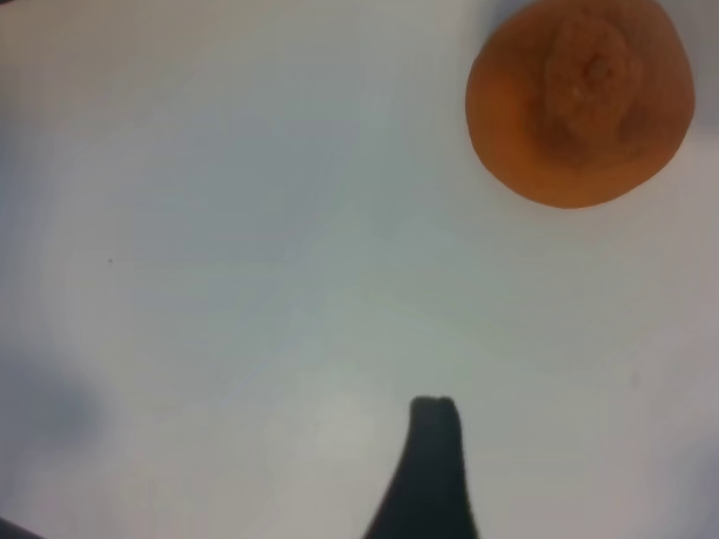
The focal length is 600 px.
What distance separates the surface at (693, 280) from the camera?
Maybe 26.6 cm.
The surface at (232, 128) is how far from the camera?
Around 28.0 cm.
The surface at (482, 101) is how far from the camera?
Looks like 23.5 cm.
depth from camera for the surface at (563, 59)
That's 20.5 cm.
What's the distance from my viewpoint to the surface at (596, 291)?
It's about 27.0 cm away.
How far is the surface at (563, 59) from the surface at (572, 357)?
13.3 cm or so.
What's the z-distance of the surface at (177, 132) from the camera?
The surface at (177, 132) sits about 28.2 cm away.
